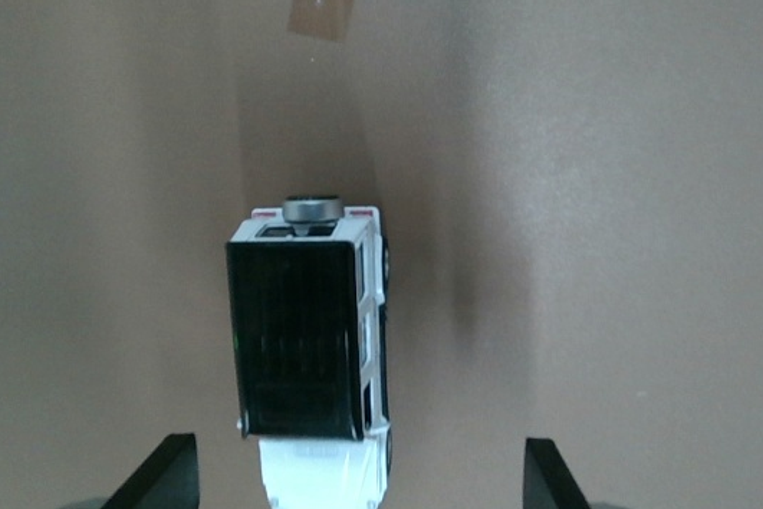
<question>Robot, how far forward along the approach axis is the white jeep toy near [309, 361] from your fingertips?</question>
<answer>Roughly 2.8 centimetres.</answer>
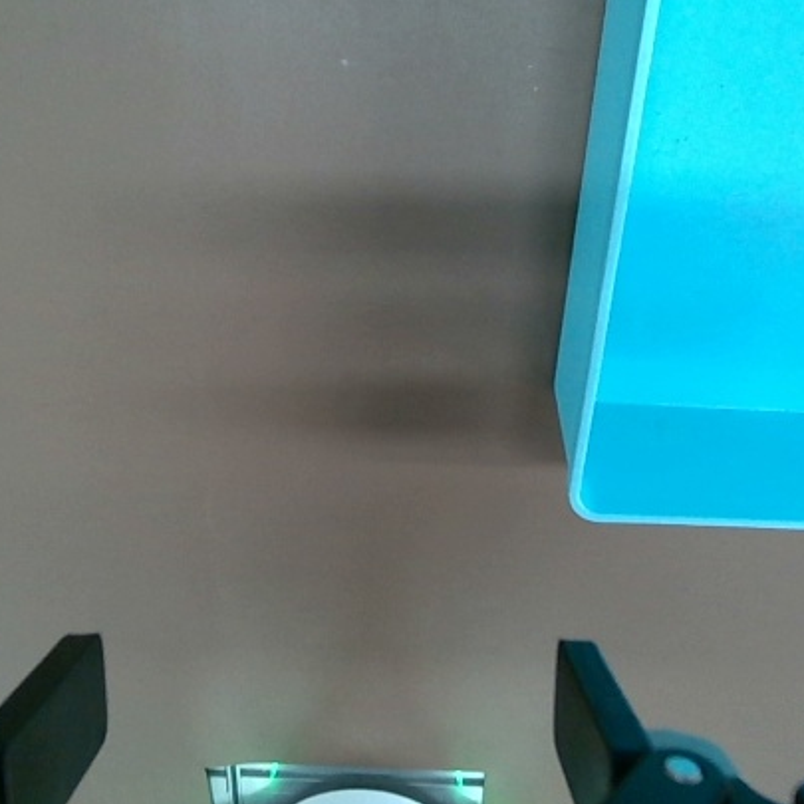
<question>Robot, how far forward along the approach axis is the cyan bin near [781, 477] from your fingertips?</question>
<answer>Roughly 18.9 centimetres.</answer>
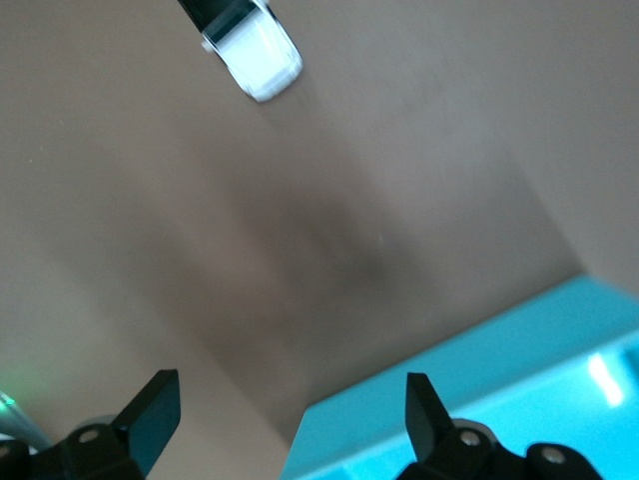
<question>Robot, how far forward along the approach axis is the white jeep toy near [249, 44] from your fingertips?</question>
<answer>Roughly 13.3 centimetres.</answer>
